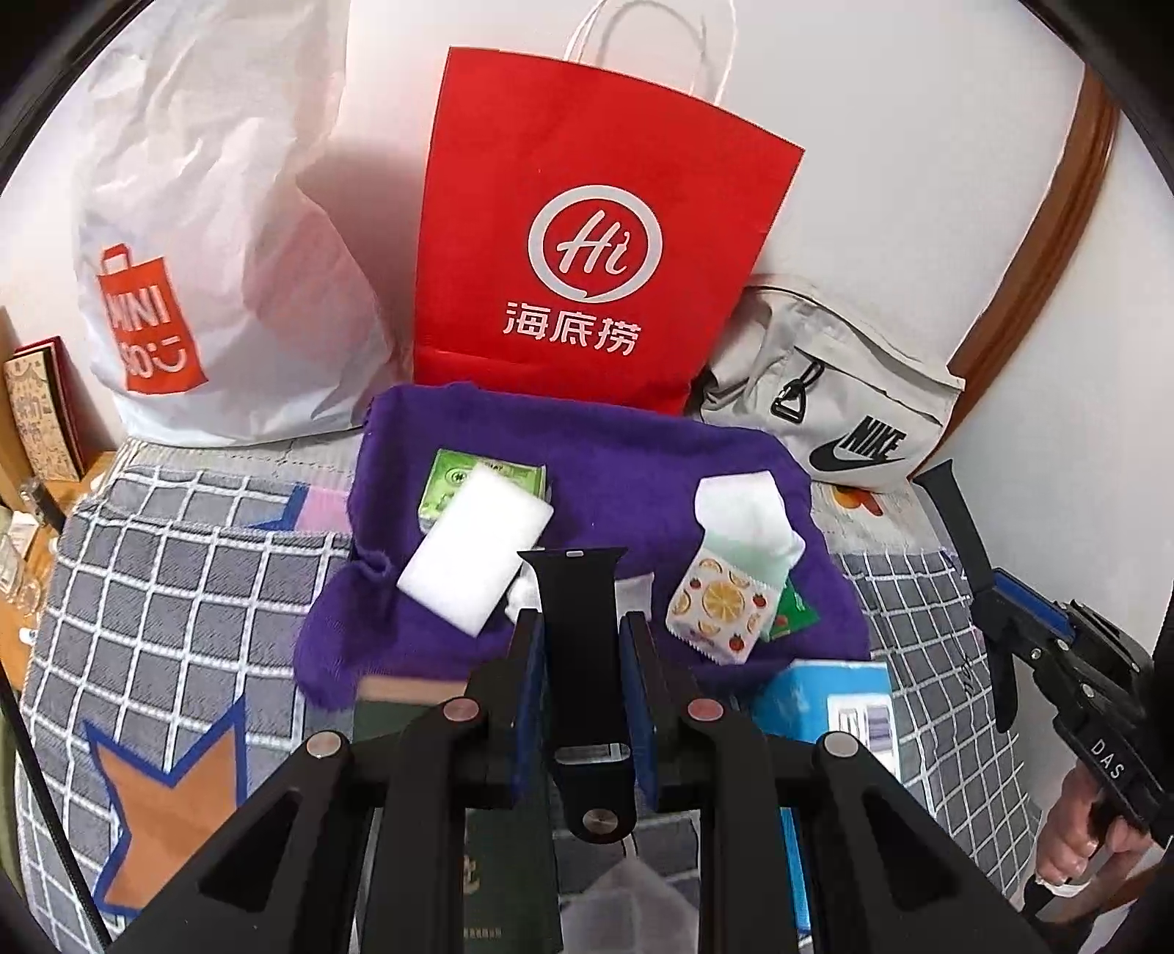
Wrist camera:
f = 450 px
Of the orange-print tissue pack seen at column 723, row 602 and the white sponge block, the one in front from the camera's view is the white sponge block.
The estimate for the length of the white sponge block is 7.9 cm.
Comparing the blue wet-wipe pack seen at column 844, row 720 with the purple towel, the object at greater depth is the purple towel.
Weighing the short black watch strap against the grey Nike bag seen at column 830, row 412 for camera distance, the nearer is the short black watch strap.
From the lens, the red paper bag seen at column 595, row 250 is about 25.3 cm away.
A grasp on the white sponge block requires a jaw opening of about 5.1 cm.
